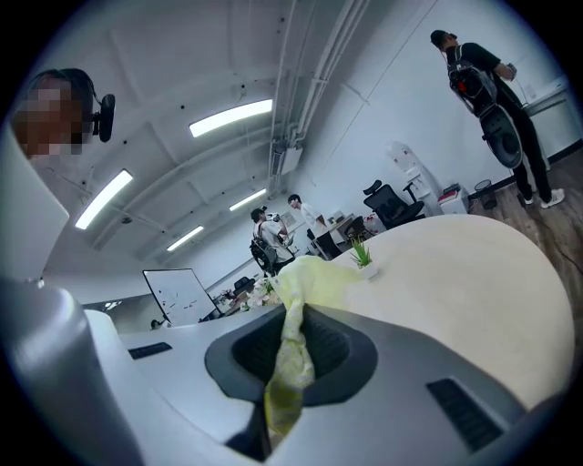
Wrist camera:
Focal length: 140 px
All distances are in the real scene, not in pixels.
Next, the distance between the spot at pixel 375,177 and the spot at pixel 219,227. 507 cm
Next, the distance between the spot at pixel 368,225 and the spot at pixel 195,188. 428 cm
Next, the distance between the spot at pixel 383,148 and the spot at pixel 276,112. 230 cm
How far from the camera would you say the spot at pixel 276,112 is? 238 cm
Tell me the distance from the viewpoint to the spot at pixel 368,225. 277 cm
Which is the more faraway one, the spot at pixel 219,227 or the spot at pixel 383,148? the spot at pixel 219,227
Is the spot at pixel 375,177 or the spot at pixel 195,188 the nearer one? the spot at pixel 375,177
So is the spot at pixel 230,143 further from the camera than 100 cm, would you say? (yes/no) yes
